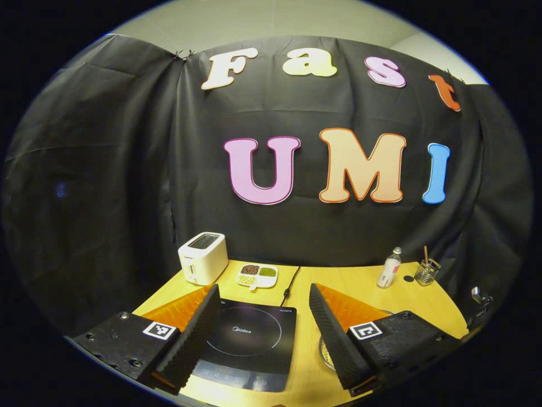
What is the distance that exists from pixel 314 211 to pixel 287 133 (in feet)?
1.138

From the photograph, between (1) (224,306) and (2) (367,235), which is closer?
(1) (224,306)

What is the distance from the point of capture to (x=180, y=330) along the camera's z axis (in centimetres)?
6.7

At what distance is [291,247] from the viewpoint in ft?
2.354

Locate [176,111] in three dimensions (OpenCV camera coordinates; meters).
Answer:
(-0.463, -0.523, 0.702)

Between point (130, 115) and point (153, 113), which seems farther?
point (153, 113)

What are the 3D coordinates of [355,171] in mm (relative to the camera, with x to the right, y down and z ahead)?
(305, -130, 589)

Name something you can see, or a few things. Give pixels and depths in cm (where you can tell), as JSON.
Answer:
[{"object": "divided dish", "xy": [257, 275], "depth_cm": 65.9}, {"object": "white toaster", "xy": [201, 257], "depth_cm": 54.5}, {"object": "glass", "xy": [427, 272]}, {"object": "small bottle", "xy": [389, 267], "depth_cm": 49.3}, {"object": "cooktop", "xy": [248, 345]}]

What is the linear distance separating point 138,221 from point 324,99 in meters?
0.929

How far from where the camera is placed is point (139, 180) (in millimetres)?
596

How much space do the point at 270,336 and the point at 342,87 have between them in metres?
0.957

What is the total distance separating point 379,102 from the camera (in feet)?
1.678

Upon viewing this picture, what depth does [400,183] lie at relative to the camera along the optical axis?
56.7 centimetres

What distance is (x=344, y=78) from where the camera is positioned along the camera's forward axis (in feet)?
1.709

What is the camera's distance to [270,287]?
0.600m

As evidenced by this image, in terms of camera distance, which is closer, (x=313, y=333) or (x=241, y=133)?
(x=313, y=333)

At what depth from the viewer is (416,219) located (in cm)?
58.5

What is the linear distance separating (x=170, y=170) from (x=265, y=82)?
620 mm
